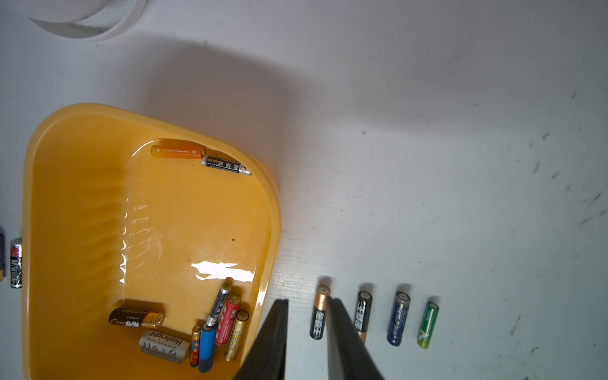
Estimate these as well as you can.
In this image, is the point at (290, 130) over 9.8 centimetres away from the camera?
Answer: Yes
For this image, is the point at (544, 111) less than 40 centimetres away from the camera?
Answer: Yes
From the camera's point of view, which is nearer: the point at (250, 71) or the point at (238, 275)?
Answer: The point at (250, 71)
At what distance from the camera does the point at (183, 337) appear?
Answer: 22.4 centimetres
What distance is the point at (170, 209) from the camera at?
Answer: 20.0 centimetres
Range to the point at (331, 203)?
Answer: 19.6 centimetres
